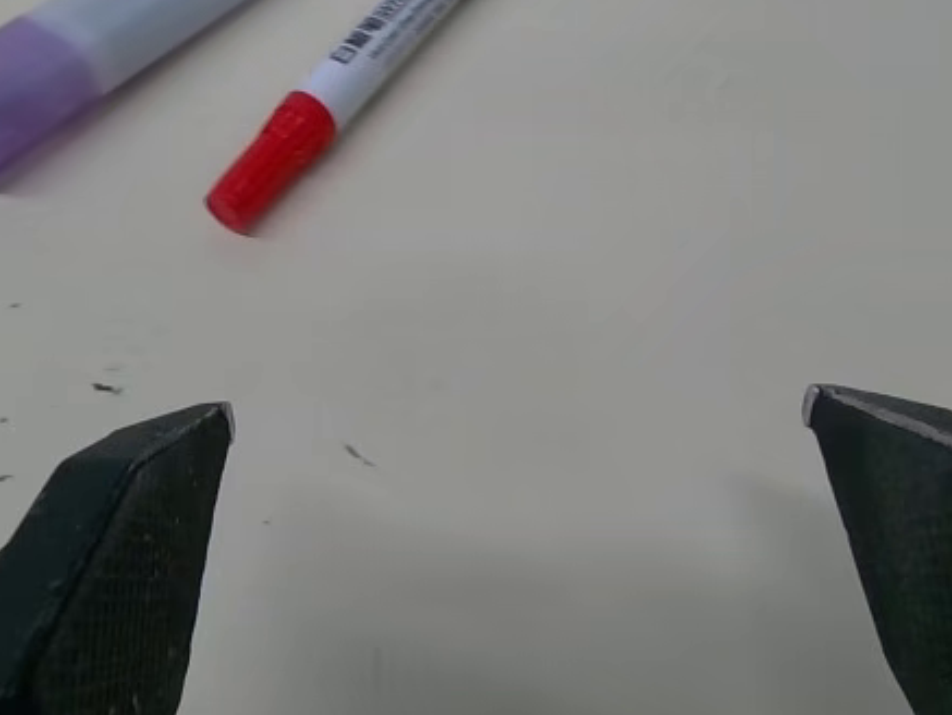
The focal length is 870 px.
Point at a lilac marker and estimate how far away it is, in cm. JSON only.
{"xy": [3, 94], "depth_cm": 18.5}
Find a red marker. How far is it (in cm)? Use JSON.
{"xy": [303, 127], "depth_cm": 18.6}
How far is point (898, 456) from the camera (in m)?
0.084
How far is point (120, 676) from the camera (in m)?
0.070
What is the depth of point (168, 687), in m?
0.081
